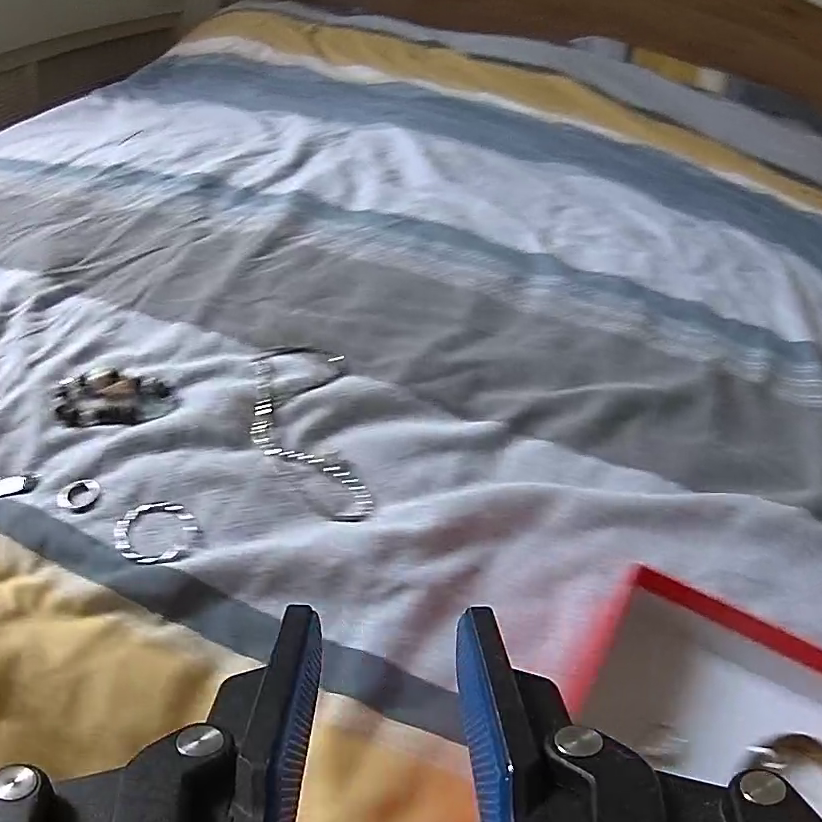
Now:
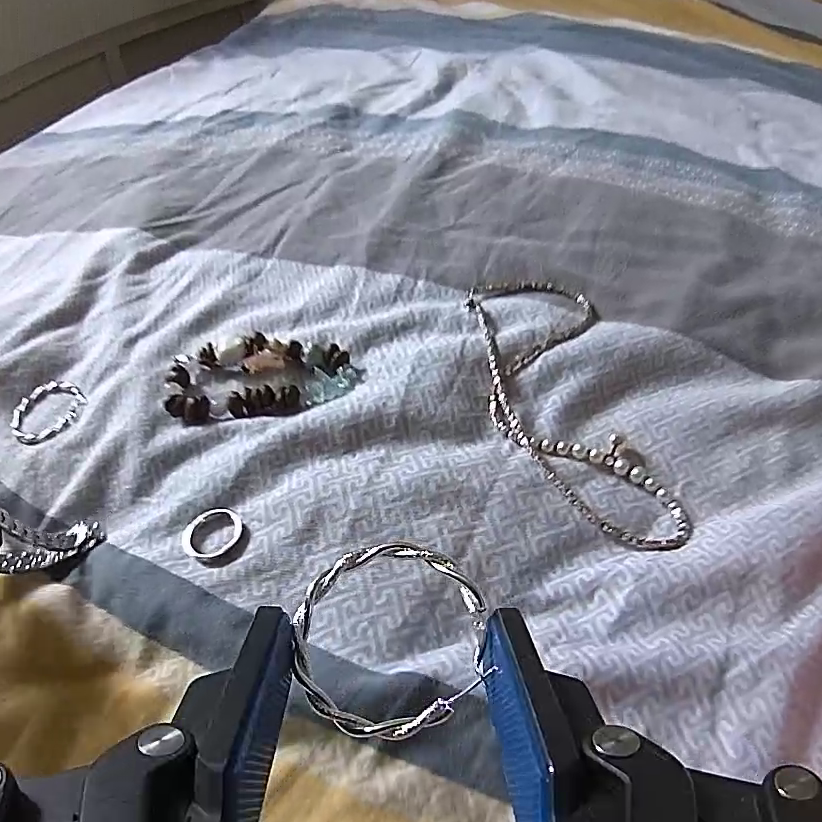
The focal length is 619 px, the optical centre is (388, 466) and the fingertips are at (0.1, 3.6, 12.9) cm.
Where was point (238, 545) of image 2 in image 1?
[93, 502]
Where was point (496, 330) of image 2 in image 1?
[273, 378]
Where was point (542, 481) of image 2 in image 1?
[280, 474]
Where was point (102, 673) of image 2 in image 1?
[8, 578]
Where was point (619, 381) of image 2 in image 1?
[346, 416]
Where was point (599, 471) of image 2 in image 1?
[317, 472]
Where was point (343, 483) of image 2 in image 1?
[159, 468]
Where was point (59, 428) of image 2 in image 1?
out of view
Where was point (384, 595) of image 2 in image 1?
[166, 529]
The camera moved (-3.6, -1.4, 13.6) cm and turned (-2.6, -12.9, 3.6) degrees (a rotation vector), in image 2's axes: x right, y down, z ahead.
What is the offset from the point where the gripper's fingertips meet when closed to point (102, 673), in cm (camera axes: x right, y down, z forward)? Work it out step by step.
Same point in image 1: (8, 578)
Lens distortion: large, but it mostly cancels out here
Corrected for the turn = (8, 578) rotated by (2.6, 12.9, -3.6) degrees = (187, 556)
Shift in y = 556 - 673 = -117 px
Pixels from centre = 556 - 466 = 90 px
Depth = (focal length * move down - pixels from centre * move ahead) / shift = (619 * (-1.4) - 90 * 13.6) / (-117) = (-866.6 - 1224) / (-117) = -2090.6 / (-117) = 17.9 cm
Right of the camera ~ -9.4 cm
Down from the camera ~ 6.8 cm
From the fingertips = (right, down, depth) - fingertips = (-9.4, 6.8, 17.9) - (0.1, 3.6, 12.9) = (-9.5, 3.2, 5.0) cm
Between the fingers? no
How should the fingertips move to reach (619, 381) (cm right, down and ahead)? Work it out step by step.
Same point in image 1: (346, 416)
Lens distortion: too large to triangulate
Depth by eye ~ 23.3 cm
Right of the camera ~ 9.2 cm
Down from the camera ~ -3.4 cm
From the fingertips = (right, down, depth) - fingertips = (9.2, -3.4, 23.3) - (0.1, 3.6, 12.9) = (9.1, -7.0, 10.4) cm
Between the fingers? no
